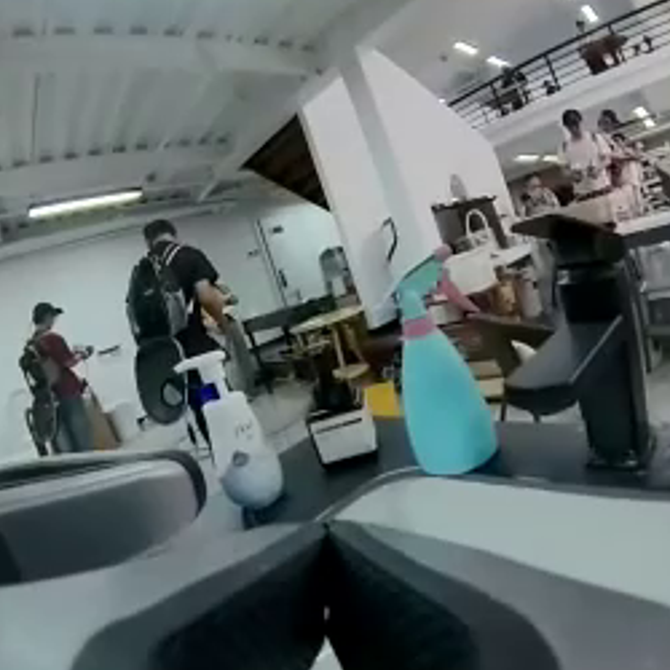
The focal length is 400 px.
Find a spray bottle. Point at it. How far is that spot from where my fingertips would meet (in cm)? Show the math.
Where the fingertips would meet: pixel (300, 513), depth: about 10.7 cm
Spray bottle: pixel (446, 381), depth: about 37.8 cm
Forward = object depth - fingertip depth = 37.8 - 10.7 = 27.1 cm
Right of the fingertips: about 12.3 cm
Down from the fingertips: about 0.4 cm
Total distance = sqrt(forward^2 + right^2 + down^2) = sqrt(27.1^2 + 12.3^2 + 0.4^2) = 29.8 cm
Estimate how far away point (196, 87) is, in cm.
296.0
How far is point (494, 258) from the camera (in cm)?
227.0
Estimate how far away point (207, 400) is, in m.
0.424
